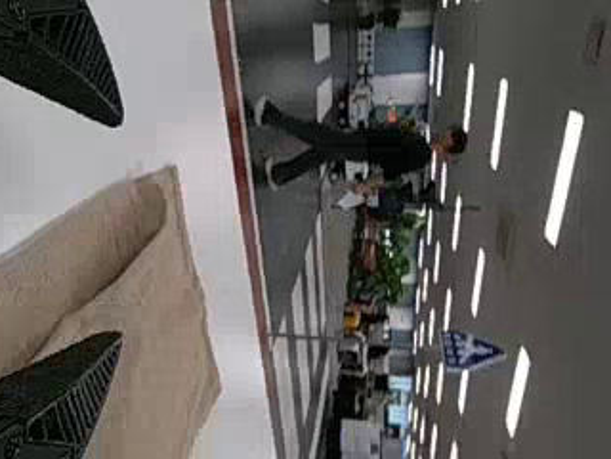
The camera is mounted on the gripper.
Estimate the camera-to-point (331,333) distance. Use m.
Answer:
Around 8.13 m.
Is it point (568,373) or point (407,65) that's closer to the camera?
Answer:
Point (568,373).
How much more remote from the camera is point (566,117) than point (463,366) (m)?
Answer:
Around 0.78 m.
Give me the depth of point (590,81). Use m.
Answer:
Around 3.49 m.
